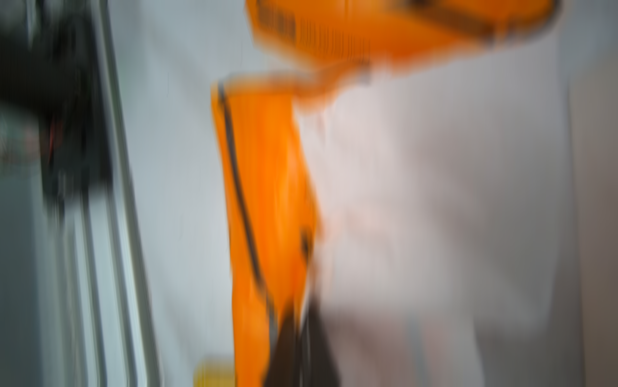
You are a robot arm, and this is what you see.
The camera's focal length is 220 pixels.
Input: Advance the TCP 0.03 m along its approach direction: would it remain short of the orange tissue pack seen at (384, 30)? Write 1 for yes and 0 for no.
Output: 1
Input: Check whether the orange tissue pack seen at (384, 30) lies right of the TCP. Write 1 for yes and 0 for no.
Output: 1
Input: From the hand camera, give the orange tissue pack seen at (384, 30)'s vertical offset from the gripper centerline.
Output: Approximately 0.106 m up.
